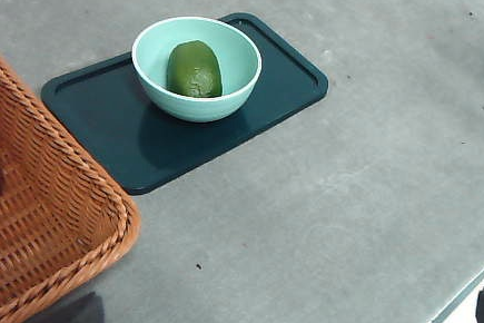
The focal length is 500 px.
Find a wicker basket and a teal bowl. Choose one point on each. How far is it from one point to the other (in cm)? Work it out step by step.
Wicker basket: pixel (62, 221), depth ≈ 40.4 cm
Teal bowl: pixel (237, 54), depth ≈ 51.9 cm
Gap in the image plane ≈ 20.6 cm
Depth gap = 51.9 - 40.4 = 11.5 cm
Total distance = sqrt(gap in the image plane^2 + depth gap^2) = sqrt(20.6^2 + 11.5^2) = 23.6 cm
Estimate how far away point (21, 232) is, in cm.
39.4
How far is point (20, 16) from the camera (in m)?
0.557
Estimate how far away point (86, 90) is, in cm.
50.5
